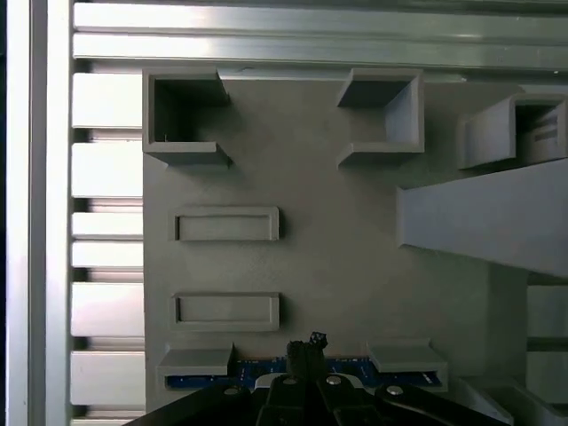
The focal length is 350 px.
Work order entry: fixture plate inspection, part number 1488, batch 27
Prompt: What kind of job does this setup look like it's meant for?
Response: It looks like a robot is placing or picking parts at a holding fixture, possibly for electronics assembly.

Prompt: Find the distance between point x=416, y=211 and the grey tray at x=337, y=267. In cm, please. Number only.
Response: 5.2

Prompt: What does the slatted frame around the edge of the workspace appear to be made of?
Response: It appears to be made of shiny metal, probably aluminium.

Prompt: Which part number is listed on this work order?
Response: The part number listed is 1488.

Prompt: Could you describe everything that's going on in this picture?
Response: A grey fixture with raised corner holders and two shallow rectangular recesses sits on a silvery, grooved surface. A dark gripper reaches in from the bottom edge, where bits of a blue part can be seen between grey holders. On the right, a wide grey piece slants in towards the middle.

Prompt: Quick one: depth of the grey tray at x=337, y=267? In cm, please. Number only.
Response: 19.6

